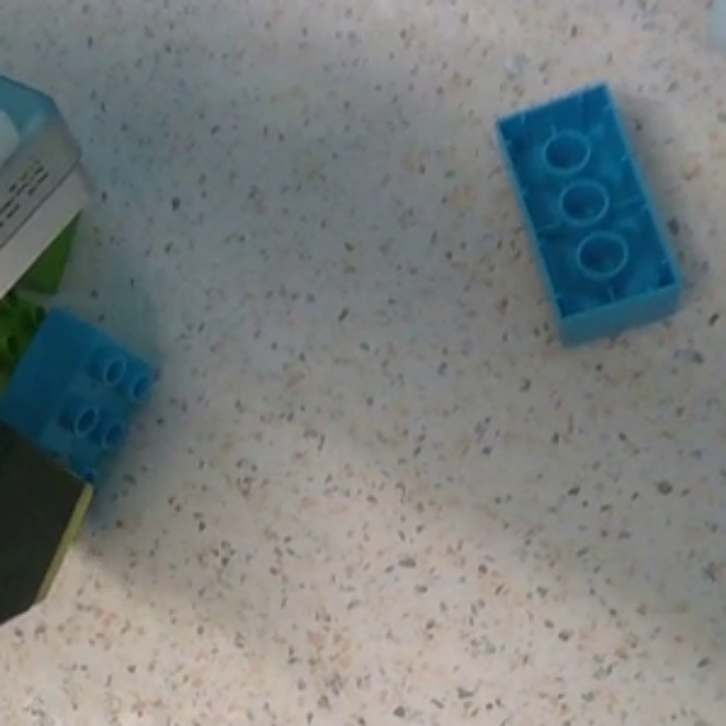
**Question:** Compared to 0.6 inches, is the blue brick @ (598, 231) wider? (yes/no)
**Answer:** yes

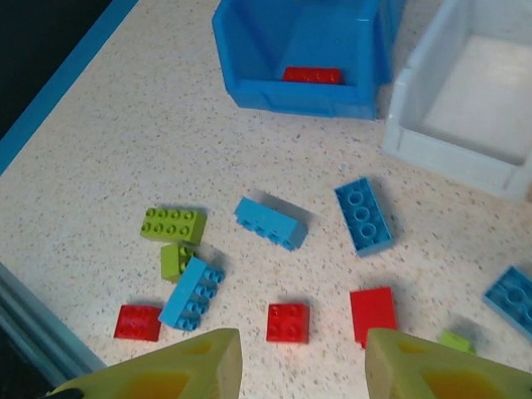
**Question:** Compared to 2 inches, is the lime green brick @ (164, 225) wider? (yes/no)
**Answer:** no

